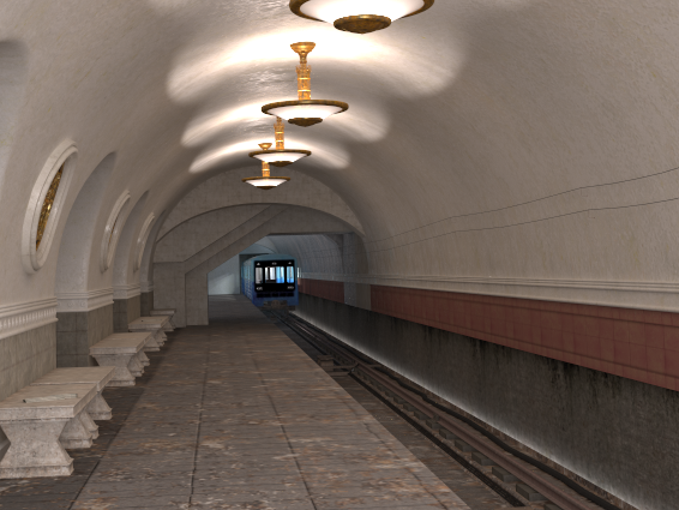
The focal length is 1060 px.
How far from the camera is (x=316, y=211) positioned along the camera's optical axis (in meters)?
27.4

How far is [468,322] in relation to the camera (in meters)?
16.9

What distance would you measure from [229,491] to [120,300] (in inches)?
507

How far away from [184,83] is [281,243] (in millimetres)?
44350

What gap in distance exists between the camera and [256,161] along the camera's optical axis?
25229 mm

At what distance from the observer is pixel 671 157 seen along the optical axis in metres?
8.74

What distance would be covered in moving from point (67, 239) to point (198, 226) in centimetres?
1361

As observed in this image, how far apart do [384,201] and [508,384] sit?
24.2 feet

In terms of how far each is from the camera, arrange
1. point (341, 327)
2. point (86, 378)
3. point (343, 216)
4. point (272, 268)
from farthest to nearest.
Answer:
point (272, 268), point (341, 327), point (343, 216), point (86, 378)

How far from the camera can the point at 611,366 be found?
10901 mm

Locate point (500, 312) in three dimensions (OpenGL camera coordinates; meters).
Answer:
(2.24, -0.79, -14.99)

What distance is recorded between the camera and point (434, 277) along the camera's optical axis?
19249mm

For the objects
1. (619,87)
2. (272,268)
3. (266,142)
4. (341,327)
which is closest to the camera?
(619,87)

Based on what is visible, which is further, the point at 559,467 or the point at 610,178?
the point at 559,467

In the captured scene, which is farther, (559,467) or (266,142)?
(266,142)

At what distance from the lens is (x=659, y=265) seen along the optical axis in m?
9.56

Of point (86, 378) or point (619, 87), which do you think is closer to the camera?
point (619, 87)

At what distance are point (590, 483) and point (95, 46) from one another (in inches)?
283

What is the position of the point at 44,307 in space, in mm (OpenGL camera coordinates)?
(-2815, -503, -10120)

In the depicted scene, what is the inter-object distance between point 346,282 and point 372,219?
837 cm

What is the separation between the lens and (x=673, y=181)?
888 centimetres

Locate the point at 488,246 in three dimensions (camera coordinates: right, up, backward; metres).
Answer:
(2.12, 0.13, -15.27)

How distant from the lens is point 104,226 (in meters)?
14.5
